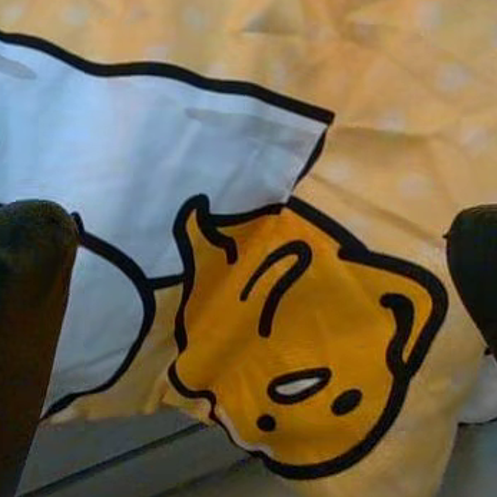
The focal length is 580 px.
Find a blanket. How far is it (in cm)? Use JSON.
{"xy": [284, 50], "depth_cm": 24.8}
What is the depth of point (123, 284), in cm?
24.2
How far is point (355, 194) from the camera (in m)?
0.228
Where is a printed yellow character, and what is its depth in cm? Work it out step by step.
Location: (305, 330)
Endpoints: (185, 279), (403, 400)
Size in the image = √((403 − 185)² + (400 − 279)²) = 249 px
Actual size ≈ 10.0 cm
Distance from the camera = focal length × actual size ÷ size in the image = 580 × 10.0 ÷ 249 = 23.3 cm
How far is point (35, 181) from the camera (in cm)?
23.1
